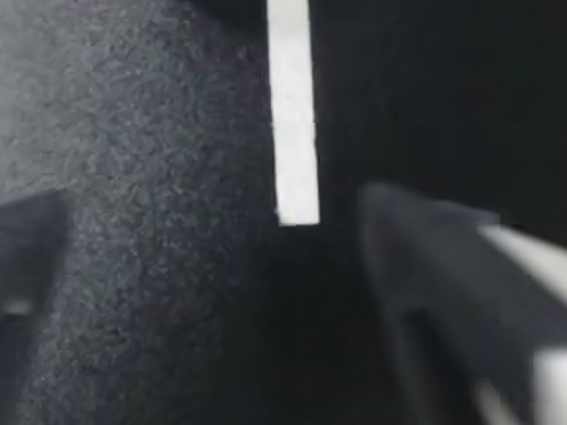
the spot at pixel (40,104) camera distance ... 215 mm.
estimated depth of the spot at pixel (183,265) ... 215 mm.
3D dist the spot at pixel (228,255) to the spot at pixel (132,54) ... 48 mm.
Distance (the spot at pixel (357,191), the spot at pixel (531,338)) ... 140 mm.
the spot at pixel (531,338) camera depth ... 75 mm.
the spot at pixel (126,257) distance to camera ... 215 mm.
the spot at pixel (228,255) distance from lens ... 215 mm.
